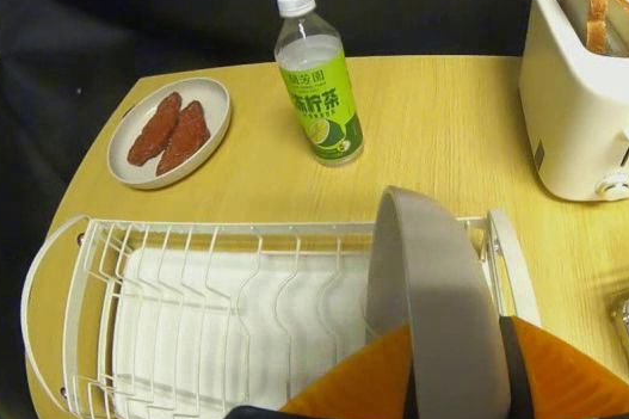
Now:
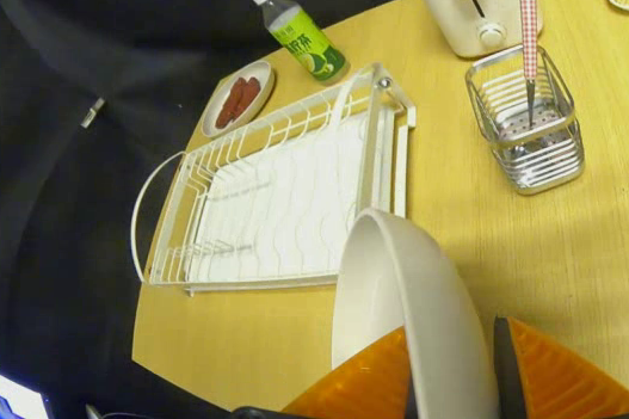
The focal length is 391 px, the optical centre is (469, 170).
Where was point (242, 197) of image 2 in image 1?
[187, 314]
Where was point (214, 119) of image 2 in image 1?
[126, 147]
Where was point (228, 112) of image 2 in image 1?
[151, 145]
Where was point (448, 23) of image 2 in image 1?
[578, 159]
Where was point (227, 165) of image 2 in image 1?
[157, 249]
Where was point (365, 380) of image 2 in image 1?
on the gripper
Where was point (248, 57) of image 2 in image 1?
[187, 60]
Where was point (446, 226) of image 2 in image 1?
out of view
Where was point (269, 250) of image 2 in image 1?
out of view
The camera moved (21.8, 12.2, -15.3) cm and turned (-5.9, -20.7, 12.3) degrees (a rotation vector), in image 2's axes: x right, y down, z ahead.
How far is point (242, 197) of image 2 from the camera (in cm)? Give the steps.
In image 1: (187, 314)
Lens distortion: too large to triangulate
Estimated depth ≈ 49.5 cm
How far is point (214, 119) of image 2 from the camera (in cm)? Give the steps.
In image 1: (126, 147)
Lens distortion: too large to triangulate
Estimated depth ≈ 67.1 cm
